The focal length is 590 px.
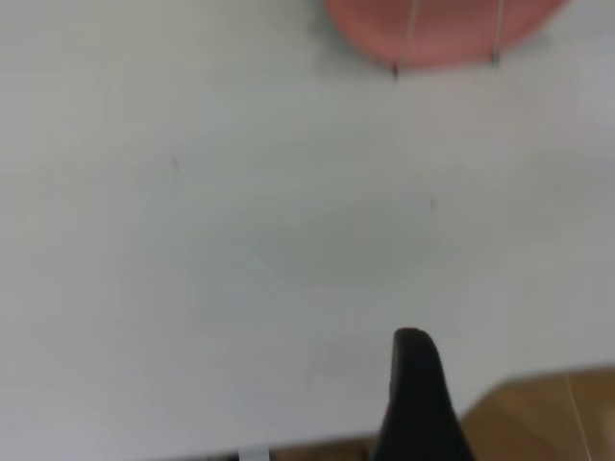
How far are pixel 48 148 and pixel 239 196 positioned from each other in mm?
172

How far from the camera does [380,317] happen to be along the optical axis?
0.425 meters

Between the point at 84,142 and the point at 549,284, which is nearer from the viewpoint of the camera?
the point at 549,284

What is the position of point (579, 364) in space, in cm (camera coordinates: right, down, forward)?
(18.0, 8.6, 40.3)

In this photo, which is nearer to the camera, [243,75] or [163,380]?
[163,380]

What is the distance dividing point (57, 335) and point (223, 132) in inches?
8.07

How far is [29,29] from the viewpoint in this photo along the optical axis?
0.547m

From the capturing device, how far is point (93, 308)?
0.446 m

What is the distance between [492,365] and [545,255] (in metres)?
0.092

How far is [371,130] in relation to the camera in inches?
19.01

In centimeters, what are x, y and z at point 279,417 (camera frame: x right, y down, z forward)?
(-2.4, 12.3, 40.5)

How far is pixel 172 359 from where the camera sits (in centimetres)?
42.7

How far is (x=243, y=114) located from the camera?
498mm

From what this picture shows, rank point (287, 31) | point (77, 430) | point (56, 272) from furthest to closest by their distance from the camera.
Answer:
point (287, 31)
point (56, 272)
point (77, 430)

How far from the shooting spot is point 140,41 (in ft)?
1.746

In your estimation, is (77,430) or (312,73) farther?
(312,73)

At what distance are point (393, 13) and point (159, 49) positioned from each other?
209 millimetres

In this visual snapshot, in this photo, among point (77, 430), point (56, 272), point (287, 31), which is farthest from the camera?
point (287, 31)

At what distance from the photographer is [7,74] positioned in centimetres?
53.2

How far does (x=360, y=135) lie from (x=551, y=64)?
6.60 inches

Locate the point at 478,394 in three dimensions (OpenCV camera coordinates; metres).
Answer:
(0.111, 0.106, 0.400)

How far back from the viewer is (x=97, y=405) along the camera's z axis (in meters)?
0.419

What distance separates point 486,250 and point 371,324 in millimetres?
103
